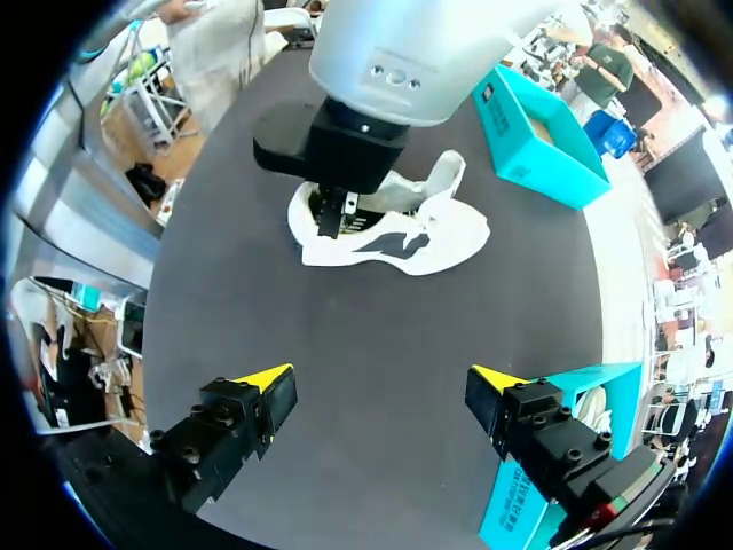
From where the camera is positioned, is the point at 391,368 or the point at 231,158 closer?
the point at 391,368

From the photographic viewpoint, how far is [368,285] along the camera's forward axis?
342 millimetres

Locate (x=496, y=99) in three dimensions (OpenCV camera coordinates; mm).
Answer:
(272, -437, 405)

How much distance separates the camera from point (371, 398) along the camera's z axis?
30.5 centimetres

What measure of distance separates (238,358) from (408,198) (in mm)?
316

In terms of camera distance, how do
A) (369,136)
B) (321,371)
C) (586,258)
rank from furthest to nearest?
1. (586,258)
2. (321,371)
3. (369,136)

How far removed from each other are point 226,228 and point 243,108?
346 millimetres

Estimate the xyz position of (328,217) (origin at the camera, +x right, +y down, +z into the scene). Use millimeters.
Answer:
(-44, -53, 188)

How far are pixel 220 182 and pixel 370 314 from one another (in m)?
0.361

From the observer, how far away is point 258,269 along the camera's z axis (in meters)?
0.321

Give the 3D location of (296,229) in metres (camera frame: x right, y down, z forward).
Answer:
(-0.102, -0.062, 0.267)

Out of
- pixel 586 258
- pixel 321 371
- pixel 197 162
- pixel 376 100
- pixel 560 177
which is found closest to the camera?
pixel 376 100

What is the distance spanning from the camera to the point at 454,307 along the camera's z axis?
35.5cm

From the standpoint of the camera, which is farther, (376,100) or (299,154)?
(299,154)

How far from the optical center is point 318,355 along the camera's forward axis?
30.8 centimetres

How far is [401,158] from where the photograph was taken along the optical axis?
0.409 meters

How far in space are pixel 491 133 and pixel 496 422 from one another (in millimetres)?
587

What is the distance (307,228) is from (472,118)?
0.532 metres

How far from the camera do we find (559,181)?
39.8 centimetres

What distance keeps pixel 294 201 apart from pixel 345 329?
0.586 ft

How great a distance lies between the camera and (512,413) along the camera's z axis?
0.067m

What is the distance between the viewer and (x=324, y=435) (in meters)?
0.281

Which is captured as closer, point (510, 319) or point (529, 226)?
point (510, 319)
